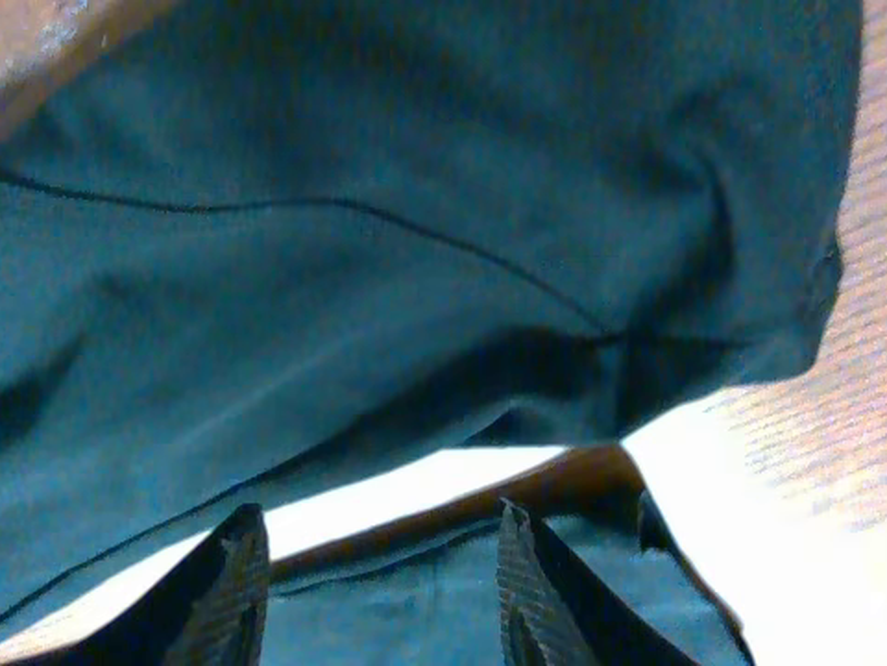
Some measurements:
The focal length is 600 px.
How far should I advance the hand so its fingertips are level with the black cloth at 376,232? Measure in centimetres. 5.9
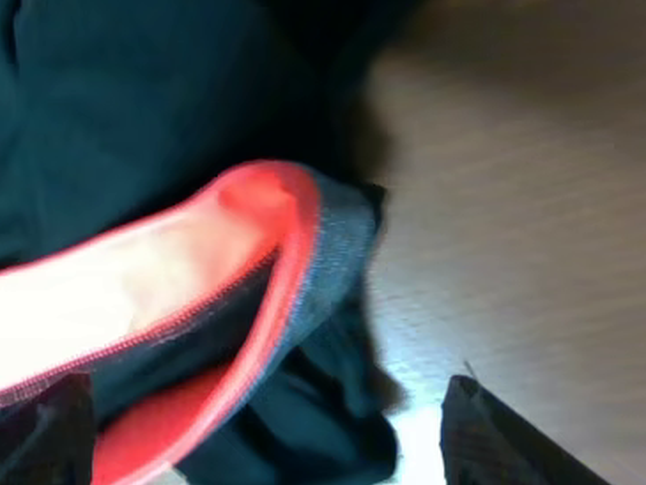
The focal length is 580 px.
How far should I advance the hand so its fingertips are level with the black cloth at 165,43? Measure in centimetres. 13.6
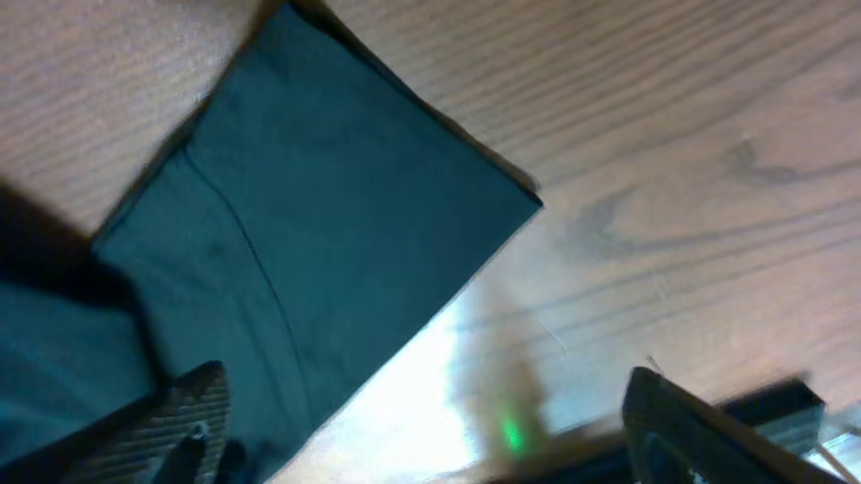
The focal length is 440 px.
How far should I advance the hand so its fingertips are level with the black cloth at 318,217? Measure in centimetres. 9.7
